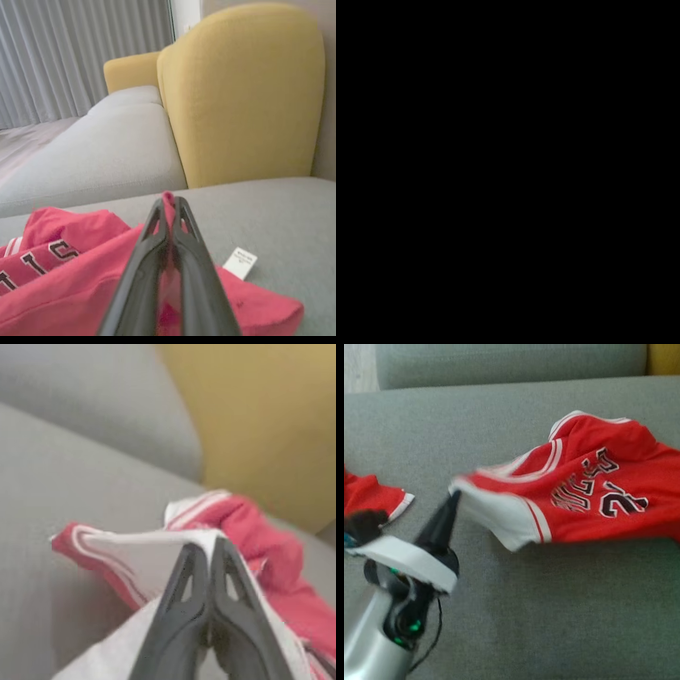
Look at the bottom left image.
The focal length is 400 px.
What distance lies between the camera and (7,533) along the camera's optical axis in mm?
271

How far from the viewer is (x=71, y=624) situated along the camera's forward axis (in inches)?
9.82

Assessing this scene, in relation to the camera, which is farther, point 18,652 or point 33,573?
point 33,573

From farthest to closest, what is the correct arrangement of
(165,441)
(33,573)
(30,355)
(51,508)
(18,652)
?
(165,441) → (30,355) → (51,508) → (33,573) → (18,652)

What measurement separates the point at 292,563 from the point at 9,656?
248mm

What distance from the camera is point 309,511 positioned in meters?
0.749

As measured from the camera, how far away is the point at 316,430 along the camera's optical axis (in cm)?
62.4

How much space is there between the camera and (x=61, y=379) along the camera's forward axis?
0.559 meters

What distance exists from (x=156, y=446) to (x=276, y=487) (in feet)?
0.721

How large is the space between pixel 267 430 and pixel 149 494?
318mm

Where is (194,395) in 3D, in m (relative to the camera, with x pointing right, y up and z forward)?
(0.058, 0.251, 0.850)

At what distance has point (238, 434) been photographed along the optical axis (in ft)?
2.332

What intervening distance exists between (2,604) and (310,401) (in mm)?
558

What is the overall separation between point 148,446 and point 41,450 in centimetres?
28.4

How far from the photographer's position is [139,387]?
73.0 centimetres

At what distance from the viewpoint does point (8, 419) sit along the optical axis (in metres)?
0.372

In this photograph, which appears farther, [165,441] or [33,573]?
[165,441]

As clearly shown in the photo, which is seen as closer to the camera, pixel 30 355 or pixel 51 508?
pixel 51 508

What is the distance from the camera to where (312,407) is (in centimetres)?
61.9

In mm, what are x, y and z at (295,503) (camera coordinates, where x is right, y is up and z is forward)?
(236, 16, 712)

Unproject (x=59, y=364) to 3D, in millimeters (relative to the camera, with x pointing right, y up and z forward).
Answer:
(-152, 208, 574)

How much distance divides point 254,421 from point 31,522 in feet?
1.637

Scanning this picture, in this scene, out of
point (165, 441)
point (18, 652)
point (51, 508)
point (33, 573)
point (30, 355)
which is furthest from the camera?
point (165, 441)
